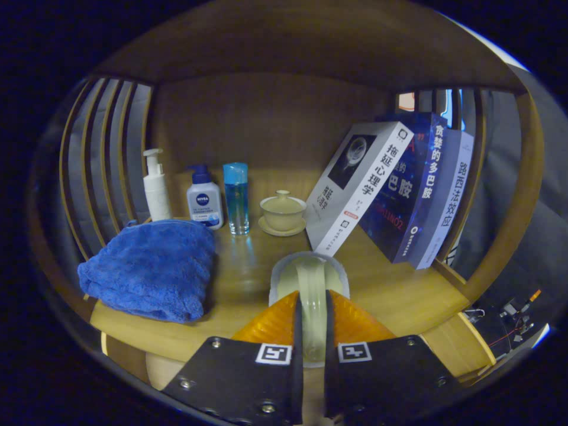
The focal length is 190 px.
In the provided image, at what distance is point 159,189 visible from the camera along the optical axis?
0.29 meters

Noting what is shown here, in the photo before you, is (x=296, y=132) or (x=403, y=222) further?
(x=296, y=132)

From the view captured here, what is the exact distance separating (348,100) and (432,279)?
41.6 cm

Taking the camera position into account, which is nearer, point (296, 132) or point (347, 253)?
point (347, 253)

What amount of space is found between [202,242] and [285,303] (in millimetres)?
157

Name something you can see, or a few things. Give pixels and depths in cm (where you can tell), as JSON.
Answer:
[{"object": "blue cap", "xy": [236, 174], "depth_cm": 29.4}, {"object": "folded blue towel", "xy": [154, 270], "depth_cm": 16.0}, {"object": "clear blue bottle", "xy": [236, 199]}, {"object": "wooden countertop", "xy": [400, 296], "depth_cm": 19.2}, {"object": "white pump bottle", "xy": [155, 186], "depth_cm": 28.6}, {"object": "saucer", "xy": [290, 232], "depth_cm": 32.6}]

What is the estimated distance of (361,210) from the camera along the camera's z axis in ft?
0.80

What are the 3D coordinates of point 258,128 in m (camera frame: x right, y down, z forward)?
(-0.055, -0.188, 0.342)

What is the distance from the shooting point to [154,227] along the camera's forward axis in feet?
0.79

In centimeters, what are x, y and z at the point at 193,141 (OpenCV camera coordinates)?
(-18.7, -16.5, 33.7)

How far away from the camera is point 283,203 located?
318 millimetres

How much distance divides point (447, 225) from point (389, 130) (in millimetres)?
176

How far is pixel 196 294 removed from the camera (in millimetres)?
162

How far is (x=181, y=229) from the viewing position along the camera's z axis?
24.1 centimetres

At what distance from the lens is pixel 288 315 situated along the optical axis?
0.10 meters

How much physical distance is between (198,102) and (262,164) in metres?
0.21

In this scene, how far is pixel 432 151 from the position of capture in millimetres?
182
